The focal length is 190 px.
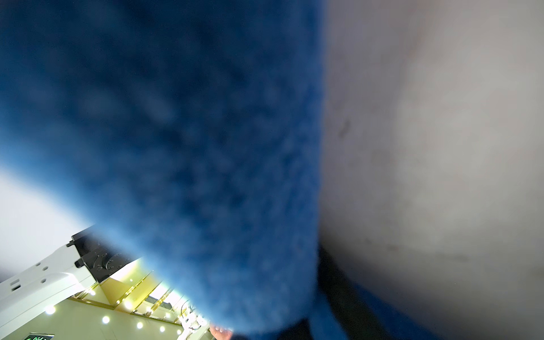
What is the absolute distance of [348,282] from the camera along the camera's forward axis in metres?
0.07

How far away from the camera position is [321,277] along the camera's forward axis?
2.93 inches

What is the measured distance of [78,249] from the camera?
1.024 ft

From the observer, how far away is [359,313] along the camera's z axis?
0.194ft

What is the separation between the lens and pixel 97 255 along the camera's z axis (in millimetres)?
312

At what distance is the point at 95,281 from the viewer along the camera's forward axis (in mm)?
316

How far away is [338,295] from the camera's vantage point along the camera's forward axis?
67mm

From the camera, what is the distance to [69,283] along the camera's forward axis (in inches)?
11.55
